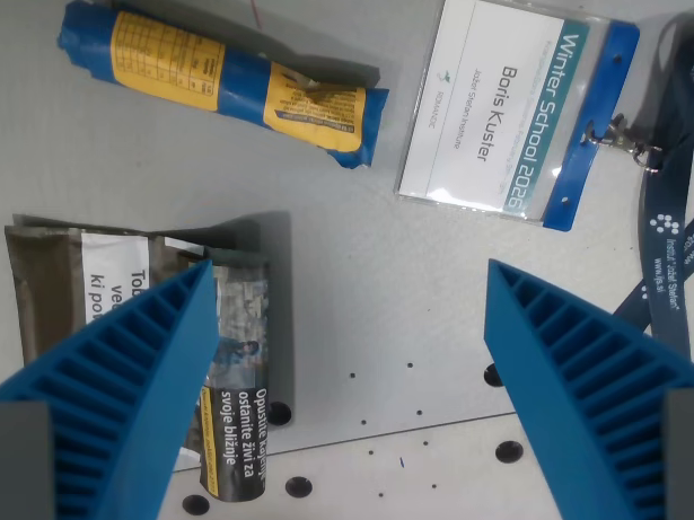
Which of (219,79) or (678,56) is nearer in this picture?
(219,79)

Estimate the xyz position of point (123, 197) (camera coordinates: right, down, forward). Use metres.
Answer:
(-0.121, -0.034, 0.372)

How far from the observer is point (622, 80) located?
1.130 feet

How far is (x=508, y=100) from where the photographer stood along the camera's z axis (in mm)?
350

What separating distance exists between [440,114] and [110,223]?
189 mm

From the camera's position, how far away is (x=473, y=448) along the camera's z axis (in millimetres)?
443

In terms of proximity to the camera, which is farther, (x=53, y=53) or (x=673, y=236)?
(x=673, y=236)

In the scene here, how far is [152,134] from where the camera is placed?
1.176 ft

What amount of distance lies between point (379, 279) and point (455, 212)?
5.8 cm

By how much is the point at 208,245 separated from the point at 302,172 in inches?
2.72

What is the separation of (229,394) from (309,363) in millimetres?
58

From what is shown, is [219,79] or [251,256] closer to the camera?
[219,79]

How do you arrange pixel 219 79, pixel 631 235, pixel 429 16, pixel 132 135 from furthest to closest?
1. pixel 631 235
2. pixel 132 135
3. pixel 429 16
4. pixel 219 79

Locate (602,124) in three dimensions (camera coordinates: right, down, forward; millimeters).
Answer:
(131, -70, 353)

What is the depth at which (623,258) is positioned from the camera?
387 mm

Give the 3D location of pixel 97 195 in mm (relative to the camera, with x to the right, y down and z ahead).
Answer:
(-134, -35, 372)

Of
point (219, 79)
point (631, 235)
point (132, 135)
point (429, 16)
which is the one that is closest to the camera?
point (219, 79)

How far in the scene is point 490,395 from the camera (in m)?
0.426

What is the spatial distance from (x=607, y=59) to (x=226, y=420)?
27.7cm

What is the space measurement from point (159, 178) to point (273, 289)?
0.088m

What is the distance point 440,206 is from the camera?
0.375 m

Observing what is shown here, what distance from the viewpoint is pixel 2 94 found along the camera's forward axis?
0.350 meters

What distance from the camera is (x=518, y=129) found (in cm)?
35.6
